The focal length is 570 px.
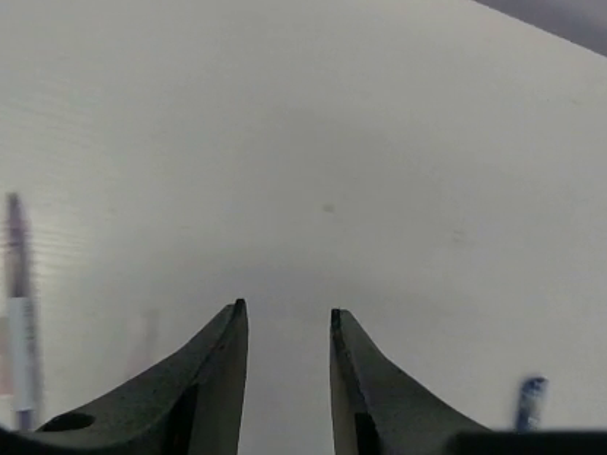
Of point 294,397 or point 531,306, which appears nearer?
point 294,397

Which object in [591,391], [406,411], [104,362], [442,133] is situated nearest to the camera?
[406,411]

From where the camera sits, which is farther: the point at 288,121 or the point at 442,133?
the point at 442,133

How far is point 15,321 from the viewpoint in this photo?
0.829 ft

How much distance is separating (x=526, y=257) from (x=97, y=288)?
9.90 inches

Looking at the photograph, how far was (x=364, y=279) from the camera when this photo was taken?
314 millimetres

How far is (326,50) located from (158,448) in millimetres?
284

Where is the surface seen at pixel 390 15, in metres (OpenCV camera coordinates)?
(0.050, -0.123, 0.335)

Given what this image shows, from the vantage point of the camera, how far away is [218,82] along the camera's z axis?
0.29 metres

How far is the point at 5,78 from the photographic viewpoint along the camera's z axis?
0.856ft

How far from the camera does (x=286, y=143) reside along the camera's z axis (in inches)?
12.02

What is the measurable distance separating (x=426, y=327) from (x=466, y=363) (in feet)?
0.12

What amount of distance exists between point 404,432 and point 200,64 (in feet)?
0.84

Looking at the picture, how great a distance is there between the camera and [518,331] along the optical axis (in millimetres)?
347

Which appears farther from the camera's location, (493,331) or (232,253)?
(493,331)

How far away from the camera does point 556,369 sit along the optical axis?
0.35 meters

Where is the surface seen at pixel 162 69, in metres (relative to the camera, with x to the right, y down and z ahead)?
(-0.070, -0.078, 0.286)

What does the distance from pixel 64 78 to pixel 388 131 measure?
17.1 centimetres

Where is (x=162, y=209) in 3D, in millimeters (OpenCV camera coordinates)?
(-69, -9, 280)

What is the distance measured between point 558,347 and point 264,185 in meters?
0.21

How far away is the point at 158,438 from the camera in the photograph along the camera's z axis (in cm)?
6.7

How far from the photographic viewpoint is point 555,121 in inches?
14.65

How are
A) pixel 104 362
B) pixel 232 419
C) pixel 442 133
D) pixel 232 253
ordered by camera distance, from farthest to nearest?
pixel 442 133
pixel 232 253
pixel 104 362
pixel 232 419
